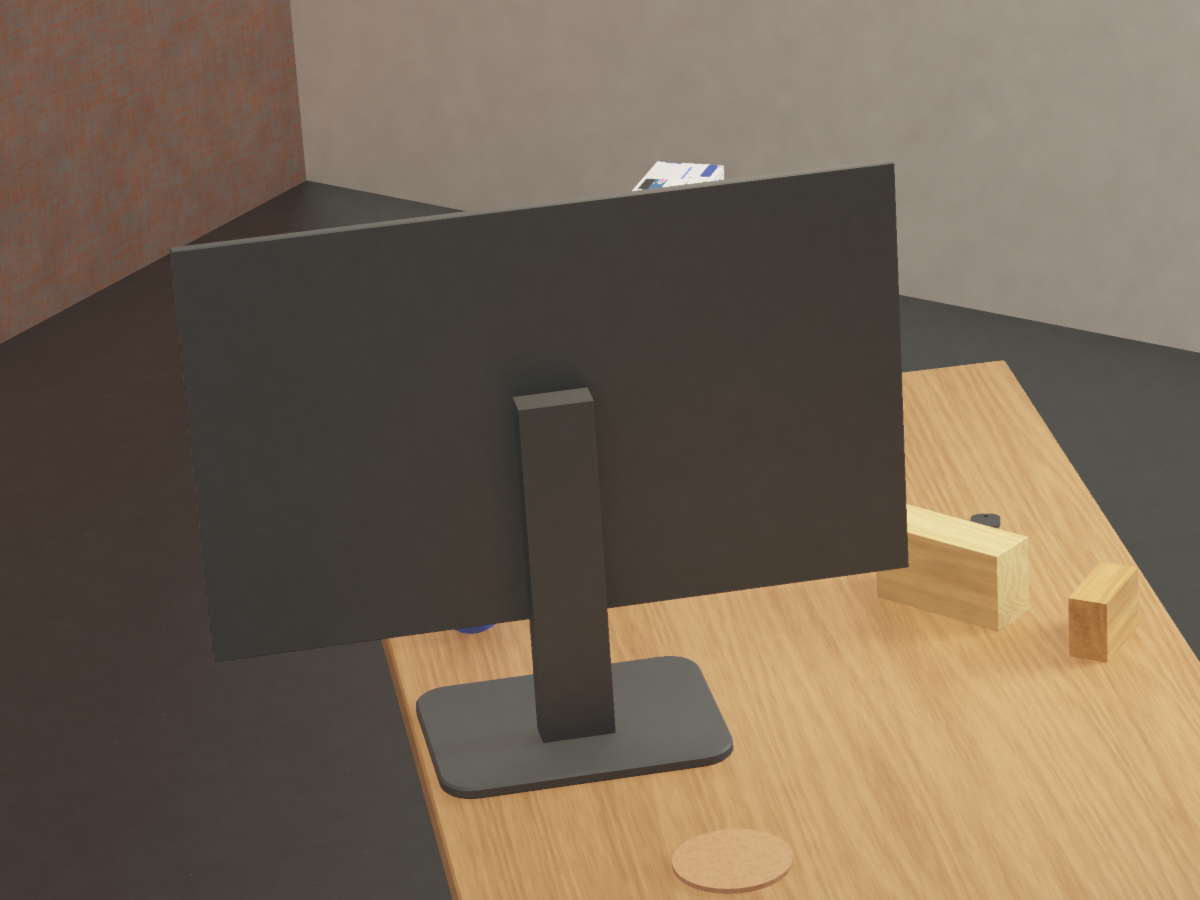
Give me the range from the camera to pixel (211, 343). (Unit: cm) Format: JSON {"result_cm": 319}
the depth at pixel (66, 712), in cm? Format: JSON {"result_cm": 541}
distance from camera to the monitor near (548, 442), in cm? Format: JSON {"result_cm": 324}
